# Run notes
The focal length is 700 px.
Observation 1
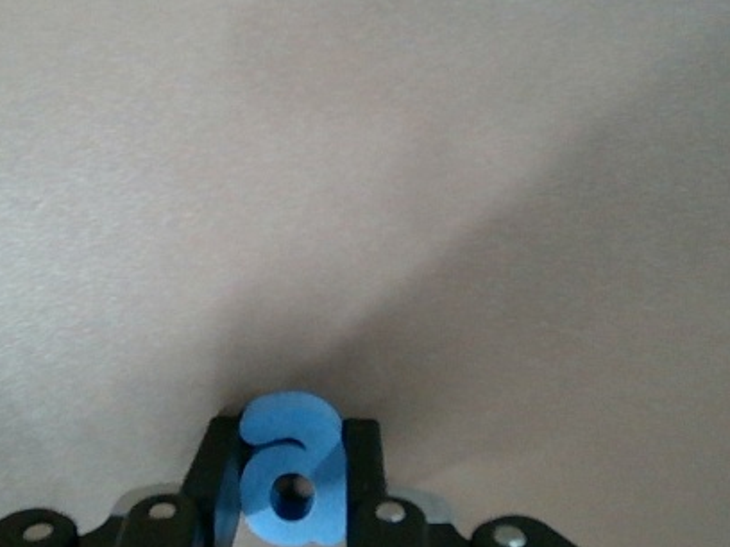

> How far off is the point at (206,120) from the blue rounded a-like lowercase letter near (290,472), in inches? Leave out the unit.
3.0
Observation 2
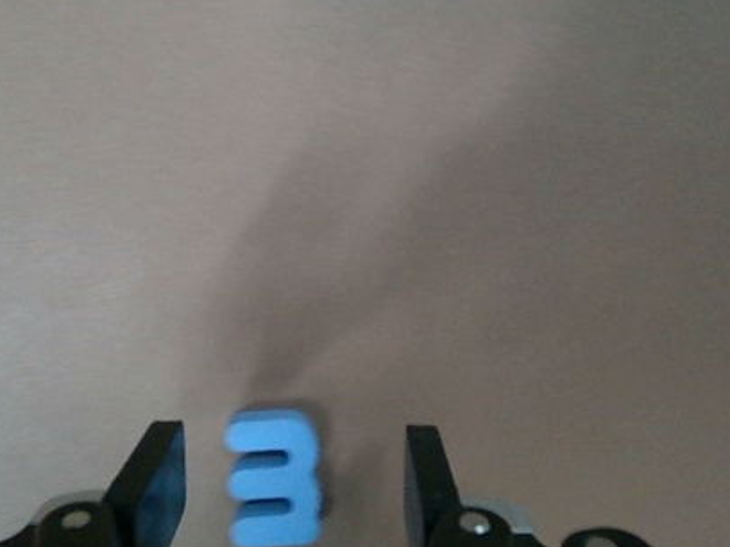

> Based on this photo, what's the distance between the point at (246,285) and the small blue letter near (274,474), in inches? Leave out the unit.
2.0
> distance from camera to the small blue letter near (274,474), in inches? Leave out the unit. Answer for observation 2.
7.5
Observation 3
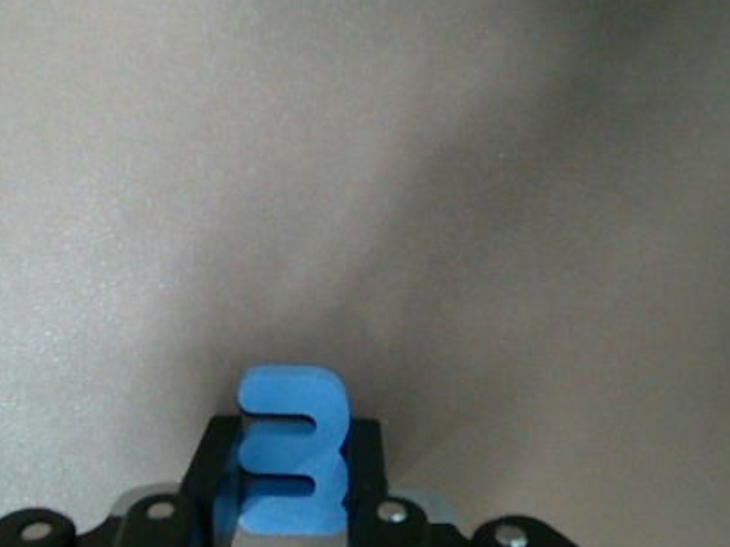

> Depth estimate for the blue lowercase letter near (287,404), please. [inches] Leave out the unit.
5.9
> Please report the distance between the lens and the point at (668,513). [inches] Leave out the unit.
6.7
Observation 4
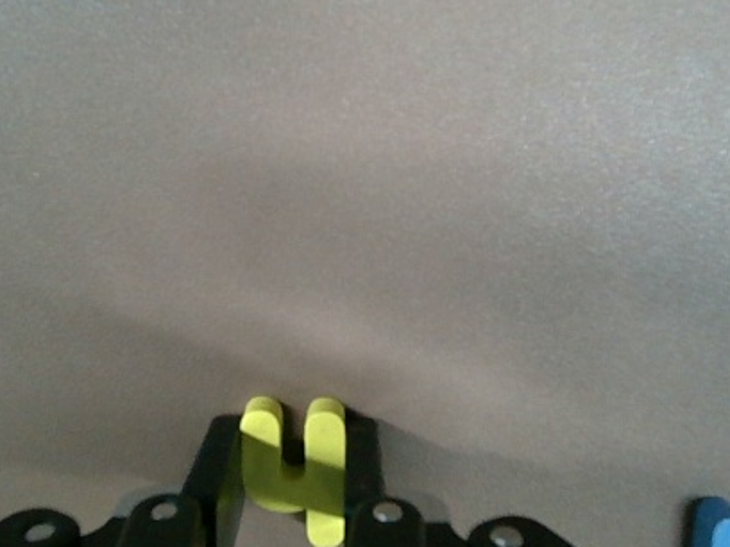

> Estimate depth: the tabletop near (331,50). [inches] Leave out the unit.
5.3
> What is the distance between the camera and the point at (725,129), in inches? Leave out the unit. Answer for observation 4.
5.6
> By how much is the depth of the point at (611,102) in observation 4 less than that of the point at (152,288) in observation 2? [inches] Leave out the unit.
1.7
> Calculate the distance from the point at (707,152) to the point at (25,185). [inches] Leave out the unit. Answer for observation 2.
7.3
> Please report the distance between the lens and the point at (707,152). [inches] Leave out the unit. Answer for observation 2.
7.7
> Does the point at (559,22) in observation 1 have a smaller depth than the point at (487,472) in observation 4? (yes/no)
yes
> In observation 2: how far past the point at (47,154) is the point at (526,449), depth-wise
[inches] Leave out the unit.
1.1
